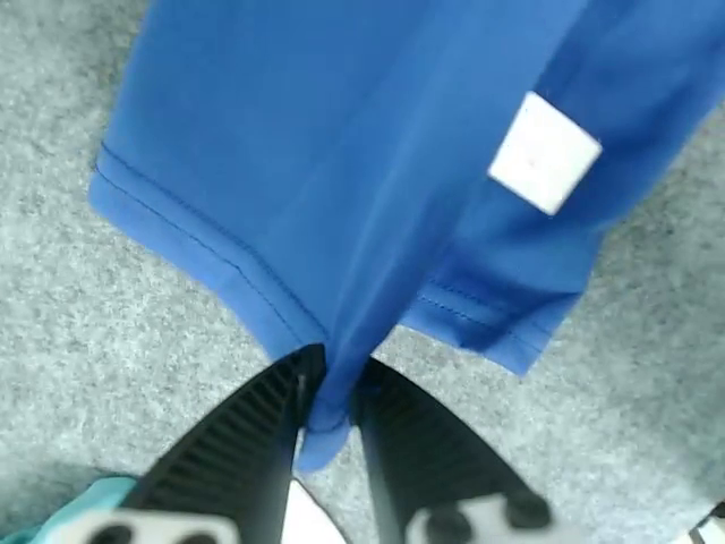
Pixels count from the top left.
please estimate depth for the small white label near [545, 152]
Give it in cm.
16.1 cm
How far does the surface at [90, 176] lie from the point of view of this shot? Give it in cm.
17.0 cm
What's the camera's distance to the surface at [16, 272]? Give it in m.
0.183 m
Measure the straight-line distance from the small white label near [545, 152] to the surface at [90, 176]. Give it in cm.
14.8 cm
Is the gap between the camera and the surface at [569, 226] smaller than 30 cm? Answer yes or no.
Yes
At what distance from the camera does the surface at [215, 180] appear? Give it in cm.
16.2 cm
